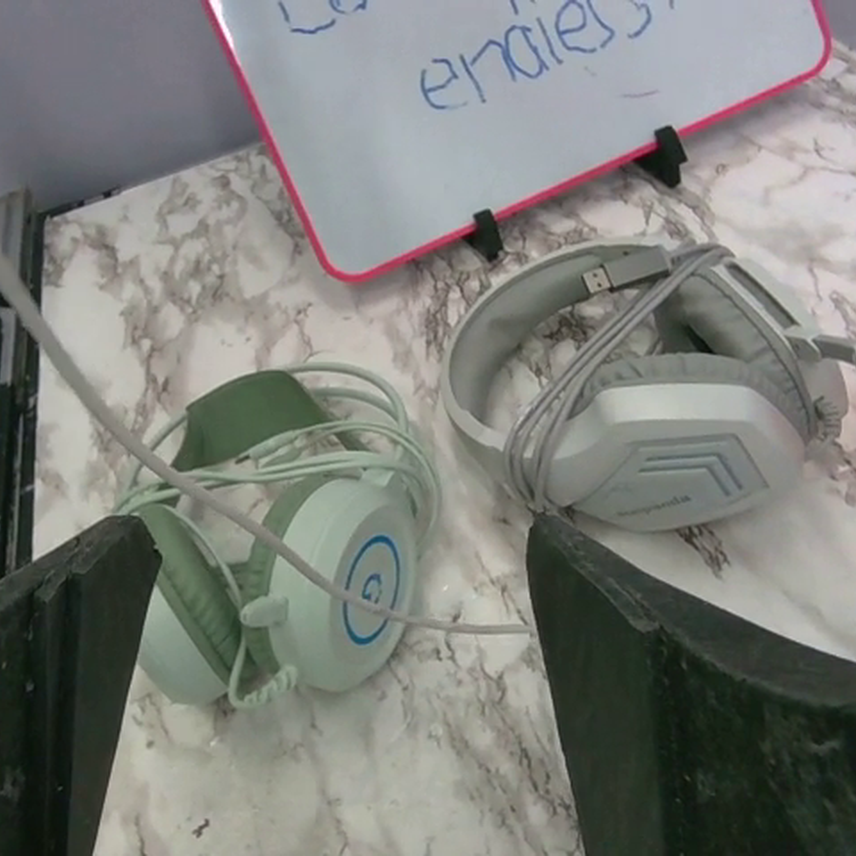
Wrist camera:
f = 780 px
### In a left-right flipped copy of this picture, which side would the grey-white headphones @ (660, 437) be on relative to the mint-green headphones @ (361, 530), left or right?
left

### Which edge of the image, right or left, should be trimmed inward to remove the grey-white headphones @ (660, 437) while keeping the mint-green headphones @ (361, 530)?
right

